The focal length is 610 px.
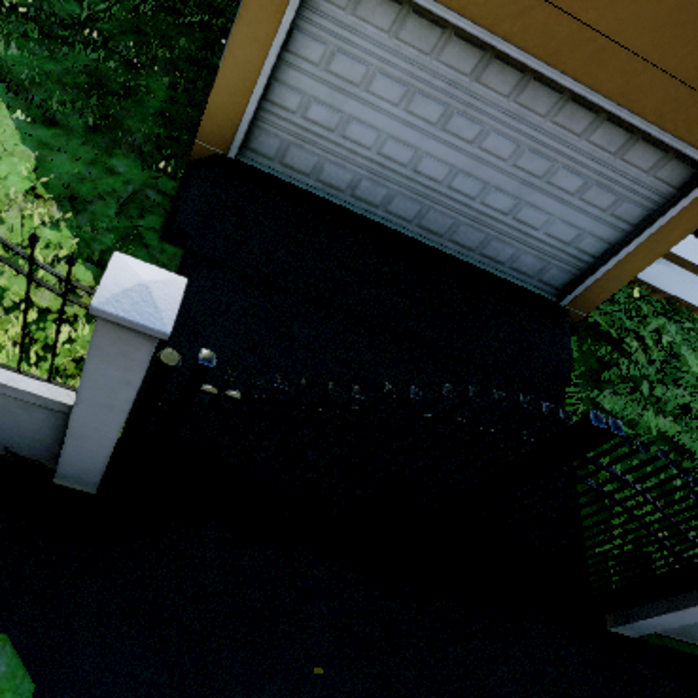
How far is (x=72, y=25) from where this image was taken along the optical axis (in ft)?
26.0

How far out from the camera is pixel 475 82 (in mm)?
6774

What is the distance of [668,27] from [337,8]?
318cm

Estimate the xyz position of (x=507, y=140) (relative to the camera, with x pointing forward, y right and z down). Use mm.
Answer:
(7285, 1781, -2399)

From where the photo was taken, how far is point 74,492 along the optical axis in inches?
189

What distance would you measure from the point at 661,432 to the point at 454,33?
6288mm

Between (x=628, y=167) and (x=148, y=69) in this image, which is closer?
(x=628, y=167)

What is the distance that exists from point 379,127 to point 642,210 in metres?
3.46

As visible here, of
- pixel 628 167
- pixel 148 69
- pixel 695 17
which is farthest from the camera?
pixel 148 69

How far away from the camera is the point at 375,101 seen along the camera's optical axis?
22.8 ft

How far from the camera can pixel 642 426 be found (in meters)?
8.76

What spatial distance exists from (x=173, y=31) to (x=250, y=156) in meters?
3.22

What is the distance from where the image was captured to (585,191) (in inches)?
306

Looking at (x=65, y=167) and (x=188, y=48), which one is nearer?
(x=65, y=167)

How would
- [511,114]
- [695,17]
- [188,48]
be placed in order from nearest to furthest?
[695,17]
[511,114]
[188,48]

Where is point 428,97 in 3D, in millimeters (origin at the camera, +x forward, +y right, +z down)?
(6912, 830, -2783)

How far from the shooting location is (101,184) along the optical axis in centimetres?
668

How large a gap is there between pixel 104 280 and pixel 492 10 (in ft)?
16.2

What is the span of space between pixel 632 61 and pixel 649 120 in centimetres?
74

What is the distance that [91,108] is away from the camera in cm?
730

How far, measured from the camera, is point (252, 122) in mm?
7190

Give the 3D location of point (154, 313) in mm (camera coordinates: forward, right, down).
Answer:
(3163, -1060, -192)
